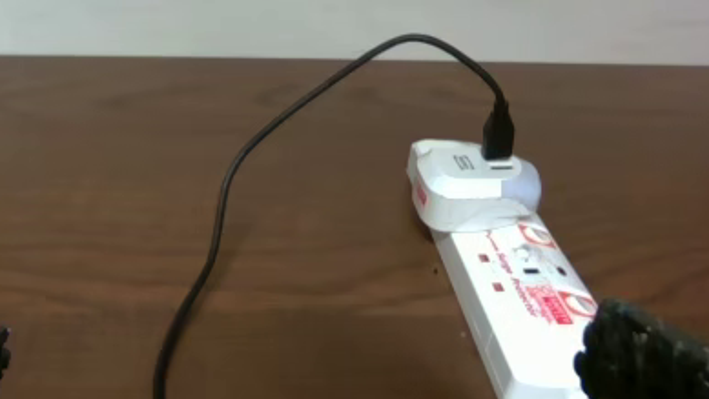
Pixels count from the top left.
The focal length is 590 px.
Input: From this vantage point, how far off is the spot at pixel (259, 394)?
Output: 28.1 cm, roughly.
Input: Checking: how far is the spot at pixel (272, 188) from my camera right now?
Output: Maybe 41.7 cm.
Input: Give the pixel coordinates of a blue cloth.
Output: I can't spot any blue cloth.
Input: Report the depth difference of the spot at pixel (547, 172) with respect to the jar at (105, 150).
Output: I don't see a jar.
Input: Where in the image do you see a socket, and how far from the camera (in cm)?
Output: (525, 317), 30.6 cm
Input: how far away is the white adapter from the camera in this shot
Output: Approximately 34.6 cm.
